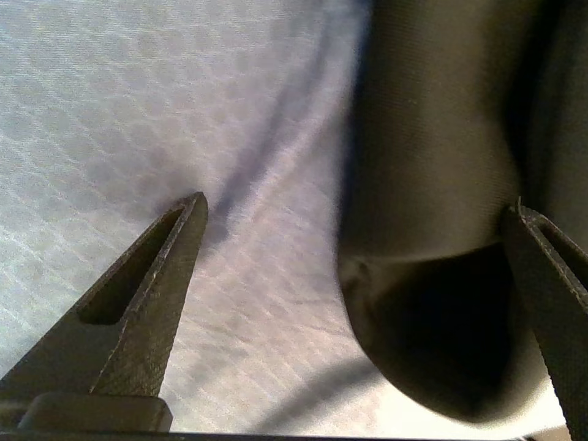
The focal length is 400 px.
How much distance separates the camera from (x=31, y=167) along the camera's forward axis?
9.9 centimetres

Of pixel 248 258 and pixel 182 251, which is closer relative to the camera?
pixel 182 251

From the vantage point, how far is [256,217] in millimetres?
135

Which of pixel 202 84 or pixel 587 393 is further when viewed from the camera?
pixel 202 84

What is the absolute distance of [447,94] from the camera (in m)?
0.12

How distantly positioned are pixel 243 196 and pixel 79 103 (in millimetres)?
51

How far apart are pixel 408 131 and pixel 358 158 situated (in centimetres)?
2.3

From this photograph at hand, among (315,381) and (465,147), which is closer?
(465,147)

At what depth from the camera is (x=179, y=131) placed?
114mm

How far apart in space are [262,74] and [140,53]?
3.4cm

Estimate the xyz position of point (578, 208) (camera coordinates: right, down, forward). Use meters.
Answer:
(0.090, -0.004, 0.119)

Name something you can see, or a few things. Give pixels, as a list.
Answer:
- hoodie (439, 257)

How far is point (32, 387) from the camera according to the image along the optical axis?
0.06 m

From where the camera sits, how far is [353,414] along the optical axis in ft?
0.69

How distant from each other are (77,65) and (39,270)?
0.05 meters

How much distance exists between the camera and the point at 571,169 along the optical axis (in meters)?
0.12

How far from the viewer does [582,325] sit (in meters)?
0.08

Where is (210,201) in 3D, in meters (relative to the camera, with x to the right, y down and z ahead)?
(-0.025, -0.006, 0.125)
